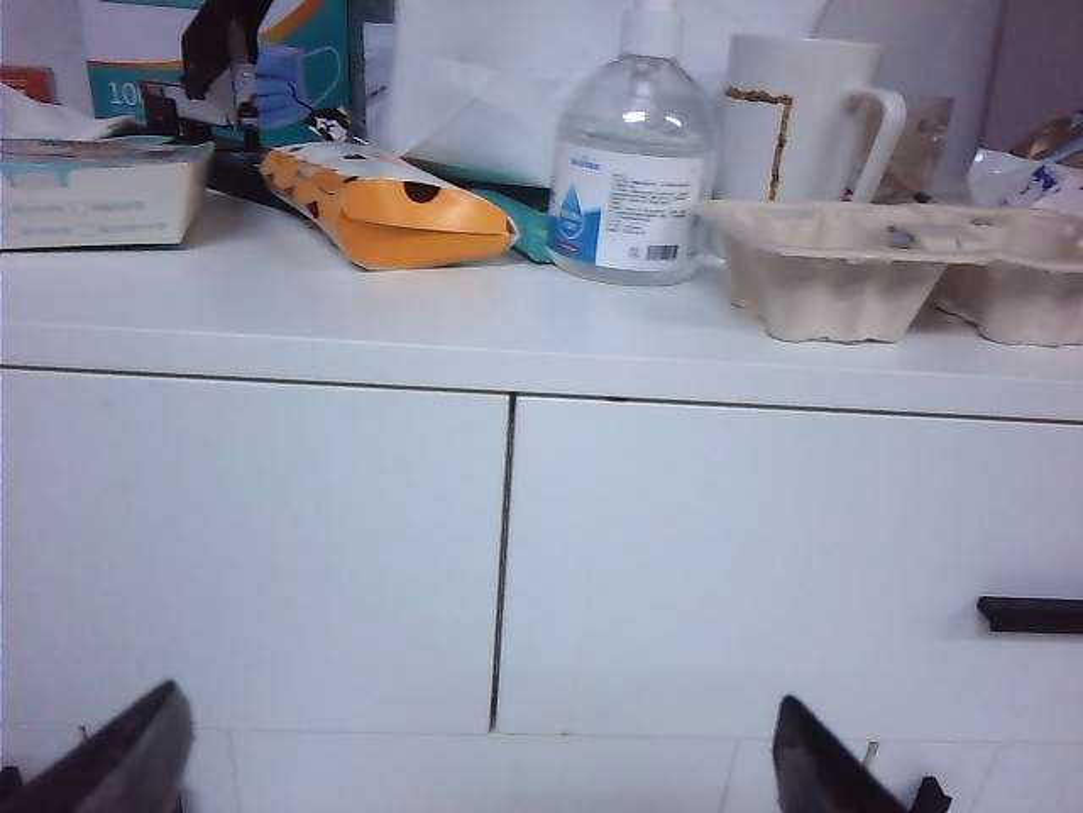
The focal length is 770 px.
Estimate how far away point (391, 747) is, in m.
0.385
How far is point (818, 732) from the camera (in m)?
0.089
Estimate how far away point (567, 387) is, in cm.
30.6
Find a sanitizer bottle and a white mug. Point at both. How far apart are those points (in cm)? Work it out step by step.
Sanitizer bottle: pixel (628, 163), depth ≈ 36.7 cm
White mug: pixel (811, 121), depth ≈ 41.9 cm
Gap across the image ≈ 11.1 cm
Depth gap = 41.9 − 36.7 = 5.2 cm
Straight-line distance = √(gap across the image² + depth gap²) = √(11.1² + 5.2²) = 12.3 cm
